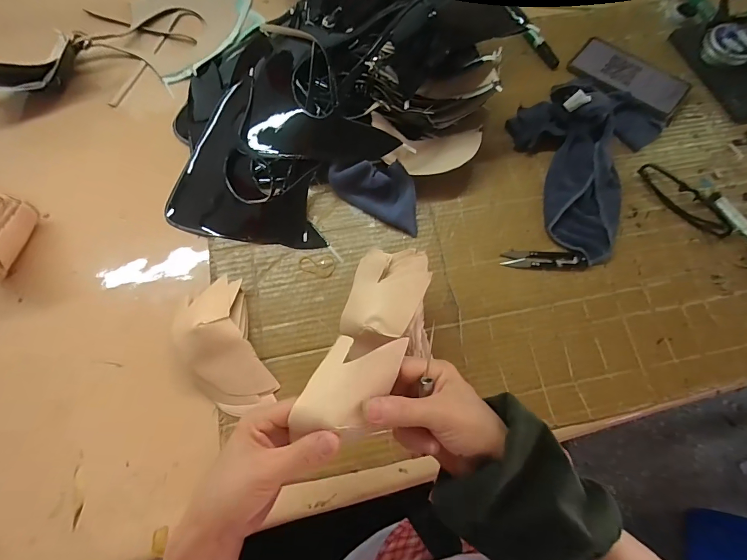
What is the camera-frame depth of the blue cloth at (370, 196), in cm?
48.9
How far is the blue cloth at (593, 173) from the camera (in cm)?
50.6
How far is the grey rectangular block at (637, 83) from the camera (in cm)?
56.8
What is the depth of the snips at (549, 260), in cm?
48.4
